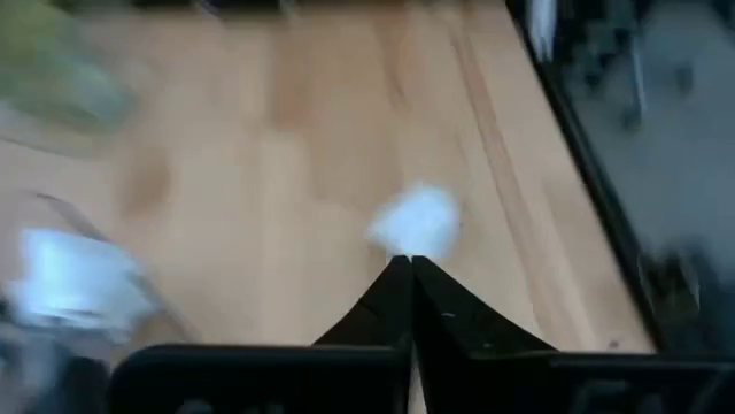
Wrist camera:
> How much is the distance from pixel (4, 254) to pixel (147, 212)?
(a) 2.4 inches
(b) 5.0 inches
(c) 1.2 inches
(b)
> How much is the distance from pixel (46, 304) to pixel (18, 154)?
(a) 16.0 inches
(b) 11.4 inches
(b)
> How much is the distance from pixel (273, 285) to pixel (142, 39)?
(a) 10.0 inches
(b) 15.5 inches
(b)
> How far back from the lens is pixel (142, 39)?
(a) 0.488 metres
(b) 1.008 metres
(a)
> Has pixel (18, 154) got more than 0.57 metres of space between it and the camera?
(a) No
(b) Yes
(a)
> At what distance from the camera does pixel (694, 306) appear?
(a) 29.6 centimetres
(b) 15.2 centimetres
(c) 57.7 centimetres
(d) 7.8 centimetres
(a)
